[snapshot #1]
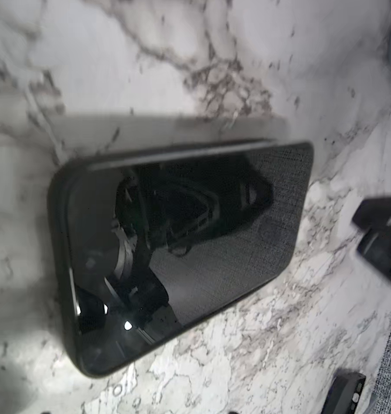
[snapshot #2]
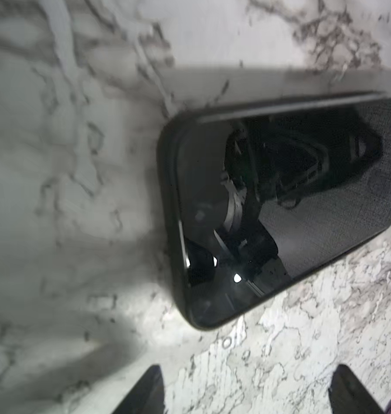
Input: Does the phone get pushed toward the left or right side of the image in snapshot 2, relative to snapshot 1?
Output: right
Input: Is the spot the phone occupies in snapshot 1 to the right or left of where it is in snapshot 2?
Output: left
